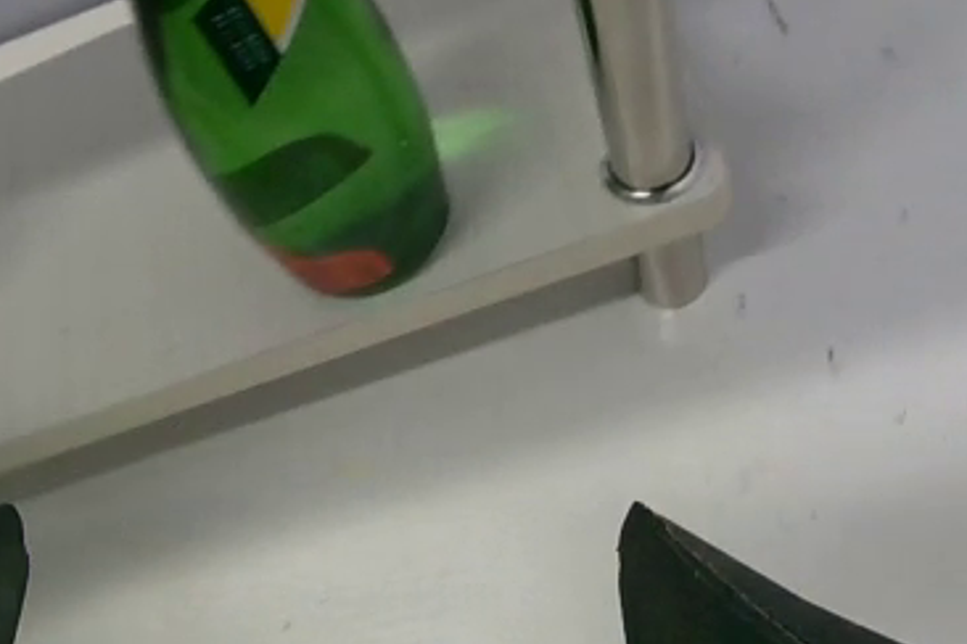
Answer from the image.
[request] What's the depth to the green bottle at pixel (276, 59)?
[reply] roughly 24.9 centimetres
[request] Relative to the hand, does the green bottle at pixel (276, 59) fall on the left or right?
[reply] left
